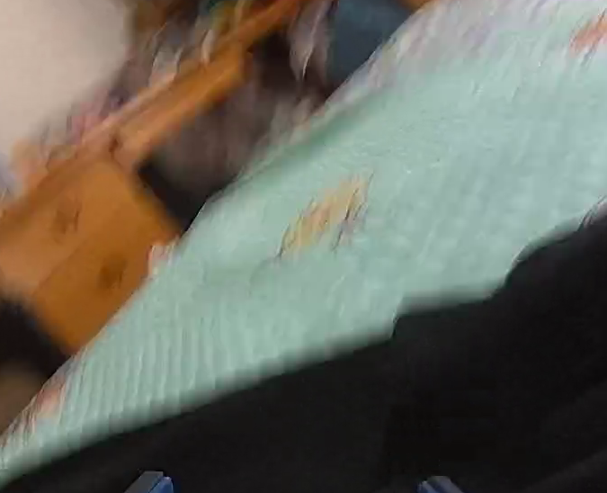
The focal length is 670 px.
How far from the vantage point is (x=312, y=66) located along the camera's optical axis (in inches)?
92.68

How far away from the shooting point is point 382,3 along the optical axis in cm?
215.8

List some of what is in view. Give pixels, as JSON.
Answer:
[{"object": "bed", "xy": [477, 165]}]

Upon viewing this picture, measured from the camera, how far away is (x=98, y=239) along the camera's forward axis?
150.9 cm

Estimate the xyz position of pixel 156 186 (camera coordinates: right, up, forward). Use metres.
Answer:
(-0.370, 0.155, 1.677)

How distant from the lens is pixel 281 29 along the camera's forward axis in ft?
7.56

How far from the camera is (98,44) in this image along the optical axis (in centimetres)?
241.9

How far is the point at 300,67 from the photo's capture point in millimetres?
2343

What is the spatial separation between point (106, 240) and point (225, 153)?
931 mm

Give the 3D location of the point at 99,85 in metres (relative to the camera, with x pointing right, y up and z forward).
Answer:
(-0.742, 0.602, 2.358)

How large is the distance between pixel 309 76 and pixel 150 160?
872mm

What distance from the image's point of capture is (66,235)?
145.7 cm

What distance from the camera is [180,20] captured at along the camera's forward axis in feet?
8.18
